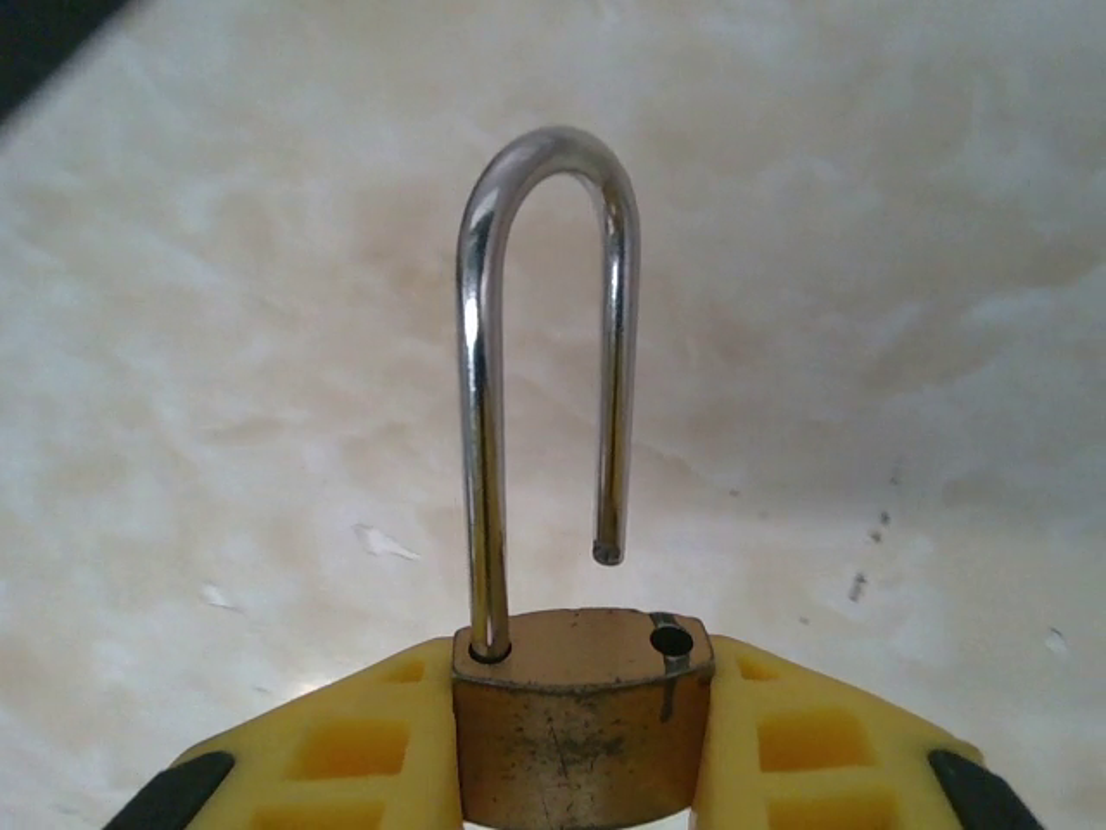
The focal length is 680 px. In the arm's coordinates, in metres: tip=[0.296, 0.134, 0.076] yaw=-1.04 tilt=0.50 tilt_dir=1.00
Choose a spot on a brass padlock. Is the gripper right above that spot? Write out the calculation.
Brass padlock: pixel (581, 708)
Where the gripper would land: (557, 679)
Offset right in the picture ≈ 0.007 m
Offset up in the picture ≈ 0.004 m
Picture right, in the arm's axes = (cos(yaw), sin(yaw)) = (cos(-1.04), sin(-1.04)) = (0.506, -0.862)
Picture up, in the arm's axes = (-sin(yaw), cos(yaw)) = (0.862, 0.506)
Move = offset right * picture right + offset up * picture up = 0.007 * (0.506, -0.862) + 0.004 * (0.862, 0.506) = (0.007, -0.004) m
Goal = tip + move = (0.296, 0.134) + (0.007, -0.004) = (0.303, 0.130) m
Distance to move = sqrt(0.007^2 + (-0.004)^2) = 0.008 m
Lined up (within 0.02 m)? 0.008 < 0.02, so yes
